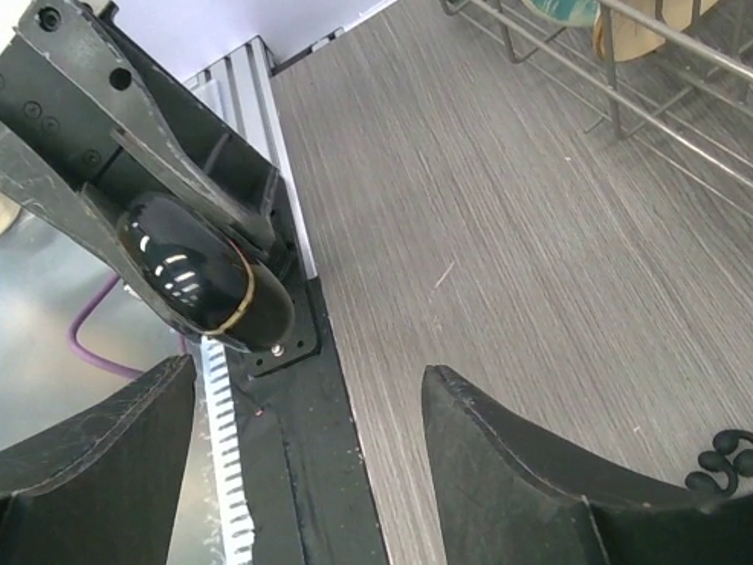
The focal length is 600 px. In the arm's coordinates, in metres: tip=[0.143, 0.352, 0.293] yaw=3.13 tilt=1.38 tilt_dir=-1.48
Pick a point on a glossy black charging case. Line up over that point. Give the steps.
Glossy black charging case: at (190, 269)
Spot straight below the gripper: (520, 519)
Gap right in the picture ~ -0.018 m
Gap up in the picture ~ 0.021 m
Picture right, in the arm's axes = (cos(yaw), sin(yaw)) = (cos(3.13), sin(3.13)) = (-1.000, 0.012)
Picture up, in the arm's axes = (-sin(yaw), cos(yaw)) = (-0.012, -1.000)
Move = gap right * picture right + gap up * picture up = -0.018 * (-1.000, 0.012) + 0.021 * (-0.012, -1.000) = (0.018, -0.021) m
New position = tip + move = (0.143, 0.352) + (0.018, -0.021) = (0.161, 0.331) m
Distance to move = sqrt(0.018**2 + (-0.021)**2) = 0.028 m
Already lined up (within 0.02 m)? 0.028 >= 0.02, so no
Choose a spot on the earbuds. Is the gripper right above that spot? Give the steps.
Earbuds: at (724, 457)
Spot straight below the gripper: (520, 519)
Gap right in the picture ~ 0.114 m
Gap up in the picture ~ 0.023 m
Picture right, in the arm's axes = (cos(yaw), sin(yaw)) = (cos(3.13), sin(3.13)) = (-1.000, 0.012)
Picture up, in the arm's axes = (-sin(yaw), cos(yaw)) = (-0.012, -1.000)
Move = gap right * picture right + gap up * picture up = 0.114 * (-1.000, 0.012) + 0.023 * (-0.012, -1.000) = (-0.114, -0.022) m
New position = tip + move = (0.143, 0.352) + (-0.114, -0.022) = (0.029, 0.330) m
Distance to move = sqrt((-0.114)**2 + (-0.022)**2) = 0.116 m
Lined up (within 0.02 m)? 0.116 >= 0.02, so no
